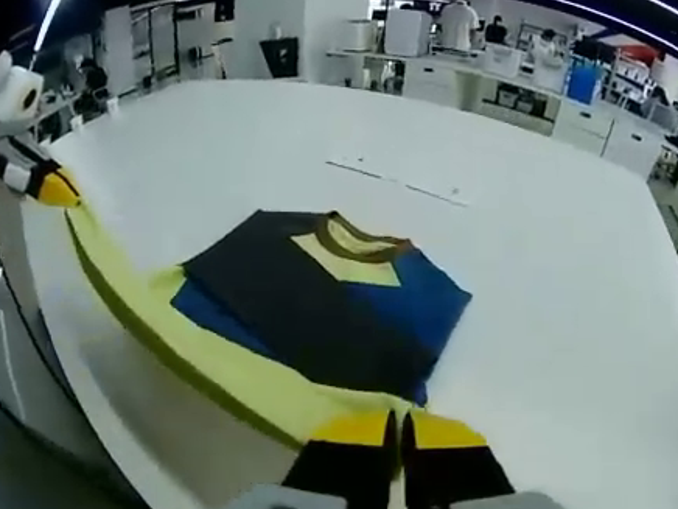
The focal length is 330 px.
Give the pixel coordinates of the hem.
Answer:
[212, 382]

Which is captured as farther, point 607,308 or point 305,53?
point 305,53

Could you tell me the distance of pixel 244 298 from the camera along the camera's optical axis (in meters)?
0.355

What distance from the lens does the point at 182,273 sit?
395 millimetres

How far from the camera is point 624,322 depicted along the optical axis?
0.299 meters

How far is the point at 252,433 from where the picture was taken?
245 millimetres

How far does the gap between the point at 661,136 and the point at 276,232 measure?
106.34 inches

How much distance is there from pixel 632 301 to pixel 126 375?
0.651m

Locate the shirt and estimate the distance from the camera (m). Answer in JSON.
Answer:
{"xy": [321, 304], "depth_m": 0.351}

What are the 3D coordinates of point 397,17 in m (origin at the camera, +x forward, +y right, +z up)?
(1.965, 0.357, 1.777)

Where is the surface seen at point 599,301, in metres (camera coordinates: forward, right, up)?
(0.333, 0.344, -0.064)

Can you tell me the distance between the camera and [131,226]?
49.2 centimetres

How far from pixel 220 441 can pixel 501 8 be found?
7.255m

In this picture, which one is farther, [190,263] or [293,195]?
[293,195]

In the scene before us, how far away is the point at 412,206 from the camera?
0.509 m

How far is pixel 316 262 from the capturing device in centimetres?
40.3

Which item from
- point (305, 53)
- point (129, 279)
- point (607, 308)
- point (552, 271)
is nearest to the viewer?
point (129, 279)

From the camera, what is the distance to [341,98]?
3.466ft

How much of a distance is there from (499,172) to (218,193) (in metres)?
0.562
